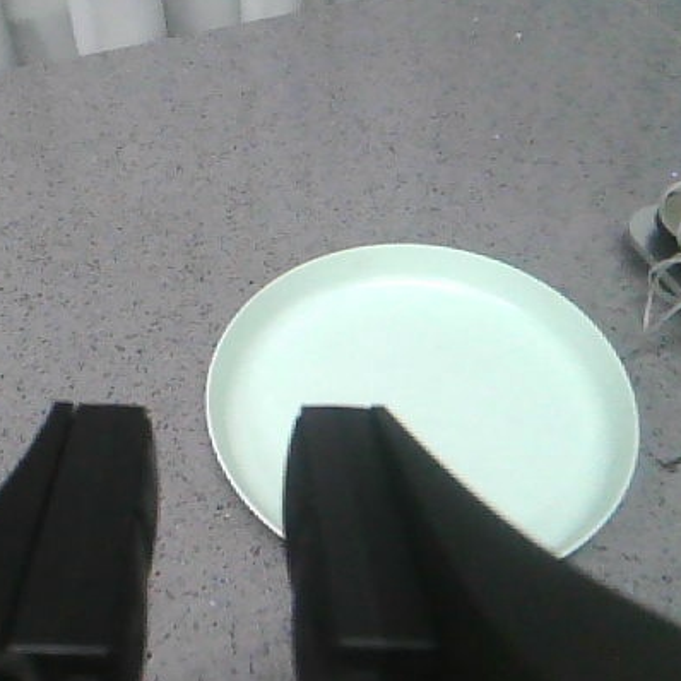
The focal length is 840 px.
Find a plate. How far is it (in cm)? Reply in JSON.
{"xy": [483, 360], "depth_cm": 39.6}
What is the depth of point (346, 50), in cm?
61.5
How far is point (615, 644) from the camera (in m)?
0.064
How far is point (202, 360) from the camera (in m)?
0.418
